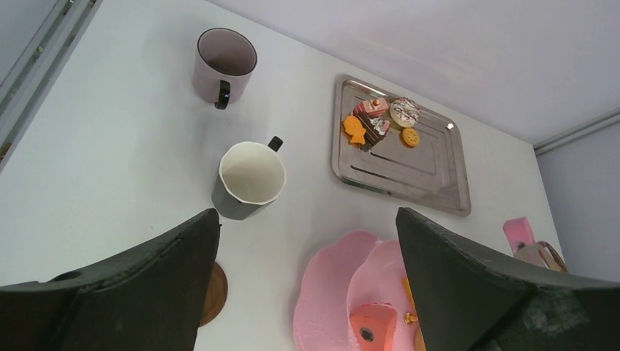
Input: Robot, how far are your fingertips from the black mug at (248, 183)? [inches] Digits only.
Output: 13.1
